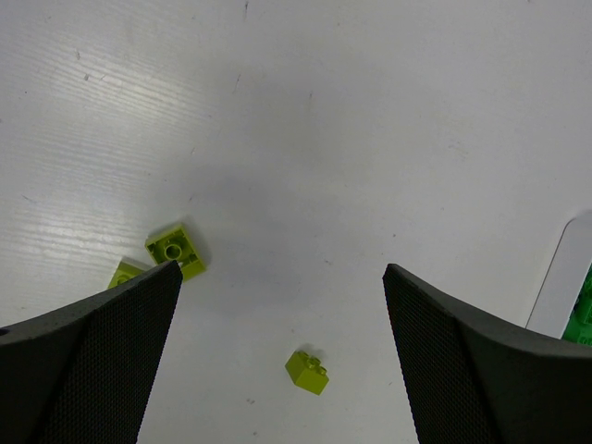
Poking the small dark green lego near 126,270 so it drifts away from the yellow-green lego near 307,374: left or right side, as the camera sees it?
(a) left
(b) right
(b)
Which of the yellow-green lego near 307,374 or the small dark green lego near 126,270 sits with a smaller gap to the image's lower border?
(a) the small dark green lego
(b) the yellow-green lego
(b)
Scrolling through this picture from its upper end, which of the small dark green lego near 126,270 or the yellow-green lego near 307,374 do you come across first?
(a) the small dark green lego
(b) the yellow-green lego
(a)
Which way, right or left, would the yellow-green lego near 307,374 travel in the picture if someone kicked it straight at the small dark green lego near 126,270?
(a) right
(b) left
(b)
